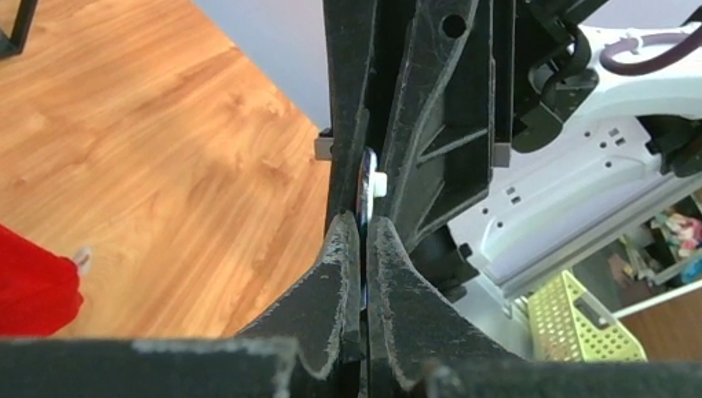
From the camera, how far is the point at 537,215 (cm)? 54.4 centimetres.
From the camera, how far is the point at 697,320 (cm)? 328.3 centimetres.
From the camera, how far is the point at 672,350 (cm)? 328.7 centimetres.
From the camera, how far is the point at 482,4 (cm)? 19.6 centimetres.
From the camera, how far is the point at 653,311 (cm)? 351.2 centimetres.
